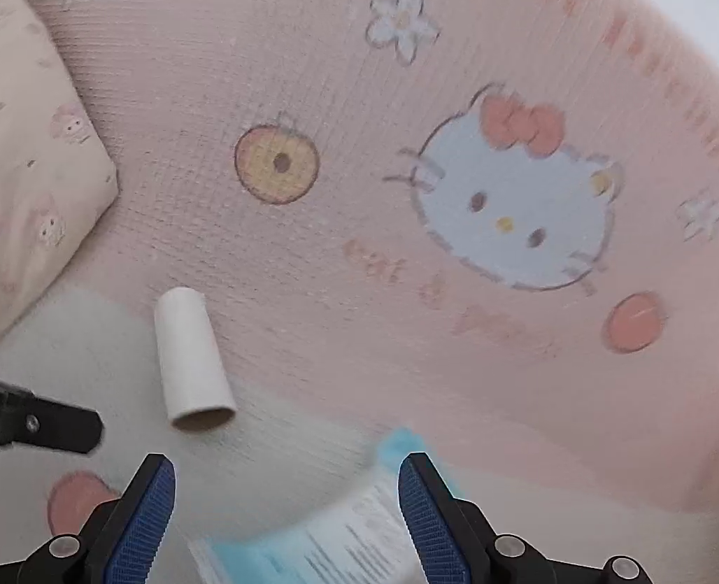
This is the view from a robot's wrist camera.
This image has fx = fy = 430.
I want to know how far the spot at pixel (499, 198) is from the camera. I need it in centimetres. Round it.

34

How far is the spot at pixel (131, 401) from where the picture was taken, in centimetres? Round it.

28

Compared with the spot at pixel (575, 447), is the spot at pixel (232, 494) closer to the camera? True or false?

True

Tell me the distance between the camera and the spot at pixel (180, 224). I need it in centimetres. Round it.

35

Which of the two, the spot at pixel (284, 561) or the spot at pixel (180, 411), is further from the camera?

spot at pixel (180, 411)

